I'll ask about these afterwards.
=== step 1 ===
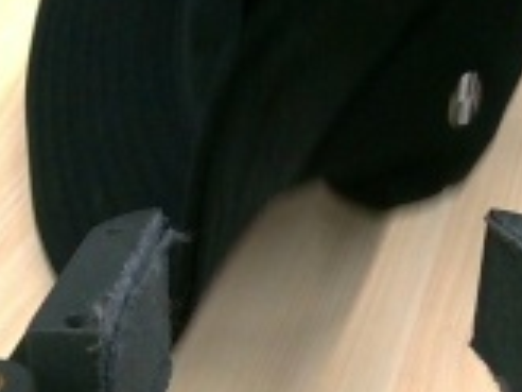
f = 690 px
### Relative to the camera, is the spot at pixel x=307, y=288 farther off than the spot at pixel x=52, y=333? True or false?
true

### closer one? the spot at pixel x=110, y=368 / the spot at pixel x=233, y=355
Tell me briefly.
The spot at pixel x=110, y=368, by the look of it.

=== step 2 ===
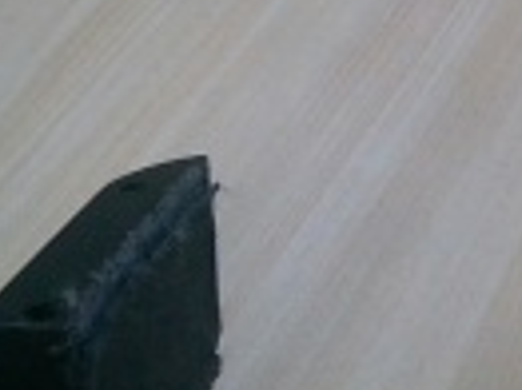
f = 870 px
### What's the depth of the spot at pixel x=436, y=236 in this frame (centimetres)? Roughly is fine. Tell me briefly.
About 17 cm from the camera.

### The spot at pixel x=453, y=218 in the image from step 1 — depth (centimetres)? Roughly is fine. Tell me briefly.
Depth: 32 cm.

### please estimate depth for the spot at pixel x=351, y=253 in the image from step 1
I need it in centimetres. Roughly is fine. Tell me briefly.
31 cm from the camera.

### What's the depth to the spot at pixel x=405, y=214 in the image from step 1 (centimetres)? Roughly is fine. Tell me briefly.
32 cm from the camera.

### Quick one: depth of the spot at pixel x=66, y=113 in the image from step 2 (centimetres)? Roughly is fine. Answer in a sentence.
I'd estimate 20 cm.

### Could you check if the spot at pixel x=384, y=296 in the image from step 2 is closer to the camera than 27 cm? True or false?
true

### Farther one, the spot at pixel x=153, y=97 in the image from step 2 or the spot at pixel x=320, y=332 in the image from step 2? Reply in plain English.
Farther: the spot at pixel x=153, y=97 in the image from step 2

